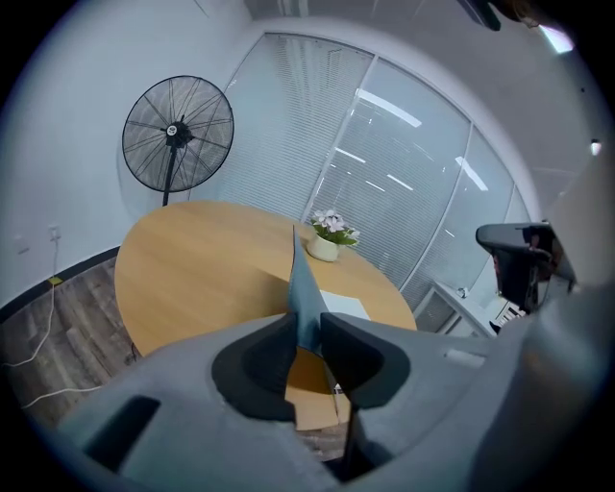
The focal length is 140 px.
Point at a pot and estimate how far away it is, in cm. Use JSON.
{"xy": [327, 246], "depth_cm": 52.4}
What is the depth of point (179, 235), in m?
0.285
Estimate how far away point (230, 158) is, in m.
0.987
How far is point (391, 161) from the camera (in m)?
0.930
